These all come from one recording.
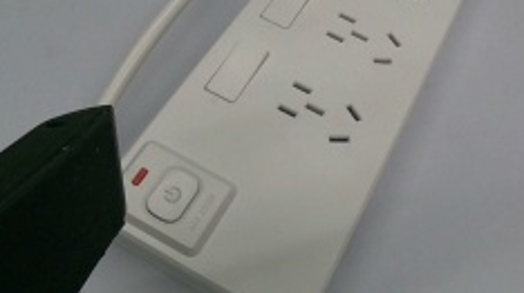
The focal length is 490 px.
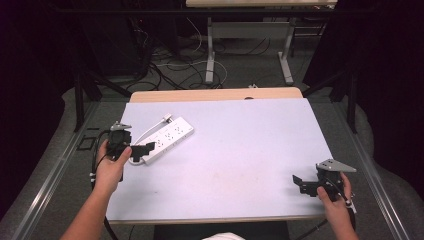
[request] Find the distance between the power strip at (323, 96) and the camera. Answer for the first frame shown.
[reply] 197 mm
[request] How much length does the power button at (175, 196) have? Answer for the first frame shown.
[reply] 18 mm
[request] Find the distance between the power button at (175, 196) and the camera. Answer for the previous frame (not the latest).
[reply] 167 mm
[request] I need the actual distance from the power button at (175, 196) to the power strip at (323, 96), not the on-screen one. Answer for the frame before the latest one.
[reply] 69 mm
